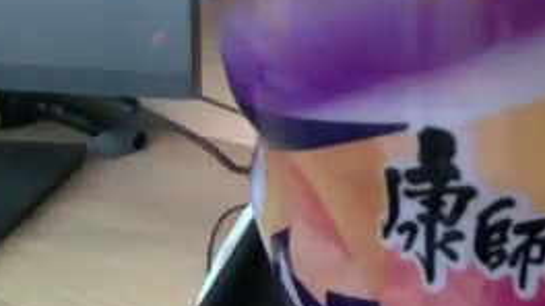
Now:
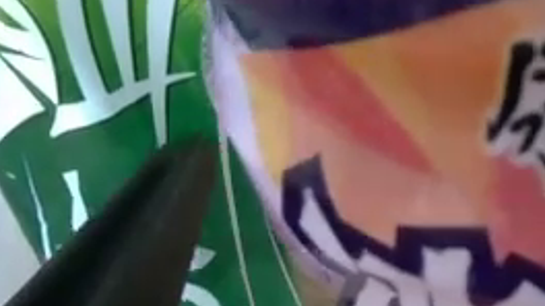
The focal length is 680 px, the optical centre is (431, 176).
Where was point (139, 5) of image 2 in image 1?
out of view
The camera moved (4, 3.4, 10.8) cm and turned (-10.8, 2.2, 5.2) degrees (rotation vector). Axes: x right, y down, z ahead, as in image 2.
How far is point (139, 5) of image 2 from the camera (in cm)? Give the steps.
In image 1: out of view, so can't triangulate
Depth ≈ 10.1 cm
